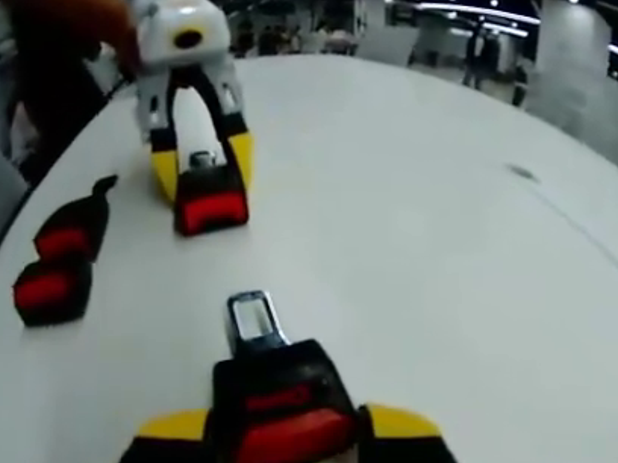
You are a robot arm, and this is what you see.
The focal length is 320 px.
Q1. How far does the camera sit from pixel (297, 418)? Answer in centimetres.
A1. around 9.1 centimetres

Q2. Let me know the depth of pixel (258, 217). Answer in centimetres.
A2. around 24.9 centimetres

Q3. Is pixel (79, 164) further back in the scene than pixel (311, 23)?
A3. no

